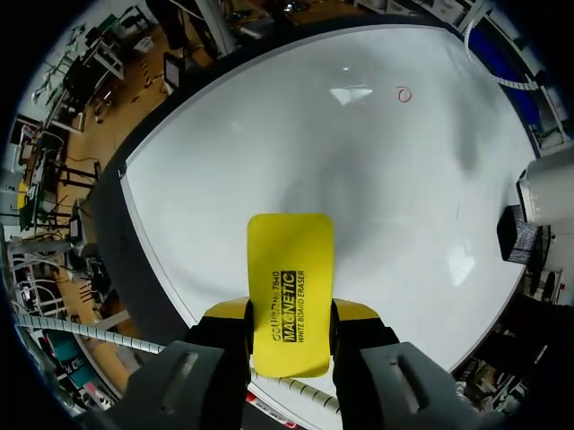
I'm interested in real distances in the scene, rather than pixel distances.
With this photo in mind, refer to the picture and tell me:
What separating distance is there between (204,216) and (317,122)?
152 mm

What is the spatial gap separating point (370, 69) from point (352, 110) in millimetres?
88

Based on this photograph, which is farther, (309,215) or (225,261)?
(225,261)

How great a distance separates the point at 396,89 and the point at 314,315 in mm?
264

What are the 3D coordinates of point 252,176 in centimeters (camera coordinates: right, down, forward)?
(-3.8, -4.2, 17.8)

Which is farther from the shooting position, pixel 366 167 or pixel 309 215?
pixel 366 167

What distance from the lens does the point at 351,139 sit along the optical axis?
0.571ft

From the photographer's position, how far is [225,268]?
0.580ft

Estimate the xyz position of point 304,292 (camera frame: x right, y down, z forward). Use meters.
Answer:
(0.006, 0.036, 0.089)

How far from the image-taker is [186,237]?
0.180 m

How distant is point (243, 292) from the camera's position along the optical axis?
0.175m

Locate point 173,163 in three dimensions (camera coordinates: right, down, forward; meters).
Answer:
(-0.139, -0.065, 0.184)

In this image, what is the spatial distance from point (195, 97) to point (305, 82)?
0.143m

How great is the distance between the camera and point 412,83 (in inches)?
6.74

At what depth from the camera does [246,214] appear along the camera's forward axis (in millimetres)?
177

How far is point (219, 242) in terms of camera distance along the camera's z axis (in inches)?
7.01

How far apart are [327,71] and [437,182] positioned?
7.35 inches

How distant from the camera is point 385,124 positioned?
173 mm

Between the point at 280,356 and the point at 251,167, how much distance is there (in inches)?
6.36

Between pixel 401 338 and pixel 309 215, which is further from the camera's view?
pixel 401 338

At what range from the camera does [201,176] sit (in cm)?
18.1
